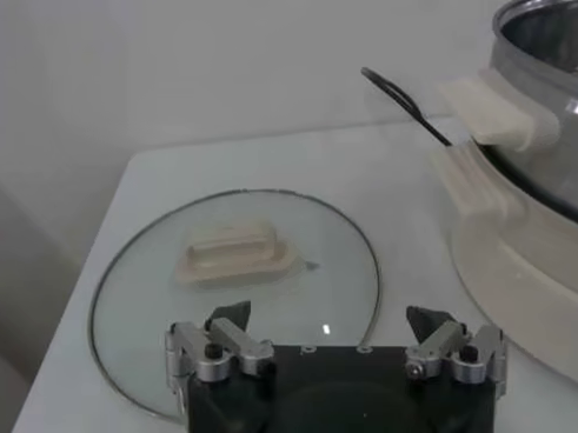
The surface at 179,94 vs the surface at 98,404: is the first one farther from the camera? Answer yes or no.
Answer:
yes
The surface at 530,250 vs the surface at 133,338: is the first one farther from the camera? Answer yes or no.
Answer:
no
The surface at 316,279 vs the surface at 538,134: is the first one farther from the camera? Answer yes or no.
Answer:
yes
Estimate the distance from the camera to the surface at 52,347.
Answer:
~356 millimeters
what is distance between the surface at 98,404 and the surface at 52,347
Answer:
~81 millimeters
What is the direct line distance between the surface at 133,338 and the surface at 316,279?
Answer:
~175 millimeters
